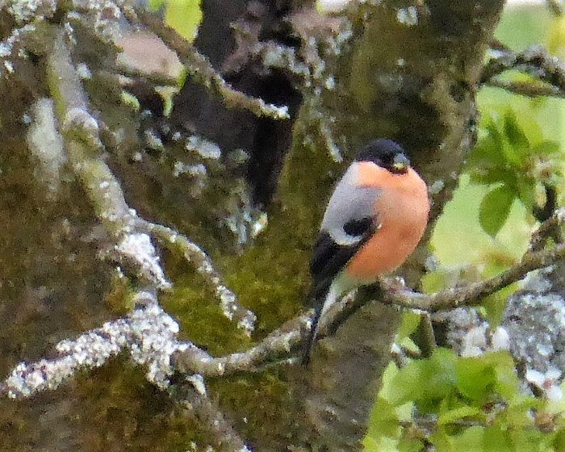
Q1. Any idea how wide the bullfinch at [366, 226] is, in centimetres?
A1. about 6.4 centimetres

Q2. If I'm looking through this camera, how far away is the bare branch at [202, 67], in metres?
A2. about 0.709 metres

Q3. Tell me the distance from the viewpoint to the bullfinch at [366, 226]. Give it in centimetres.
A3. about 80.4 centimetres

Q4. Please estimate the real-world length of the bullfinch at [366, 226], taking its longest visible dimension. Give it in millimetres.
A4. about 156 millimetres

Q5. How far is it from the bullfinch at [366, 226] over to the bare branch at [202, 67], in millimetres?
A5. about 172 millimetres

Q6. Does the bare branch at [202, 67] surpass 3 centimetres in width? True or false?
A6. false

